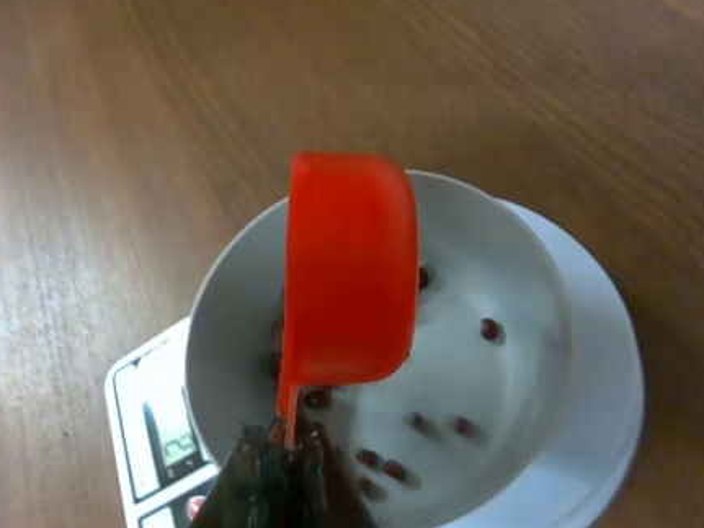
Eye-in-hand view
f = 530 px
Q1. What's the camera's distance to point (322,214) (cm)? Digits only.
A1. 10.1

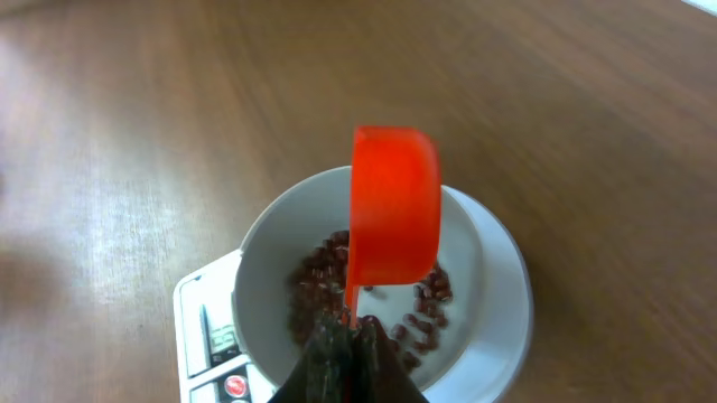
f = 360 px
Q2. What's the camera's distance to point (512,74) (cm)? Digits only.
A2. 33.7

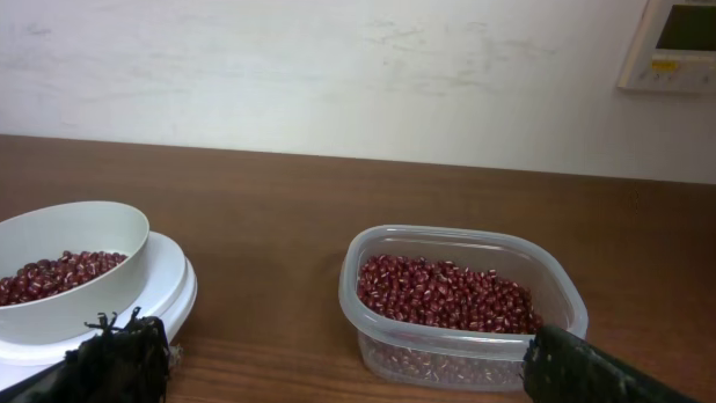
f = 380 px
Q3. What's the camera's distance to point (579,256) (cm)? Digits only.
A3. 42.1

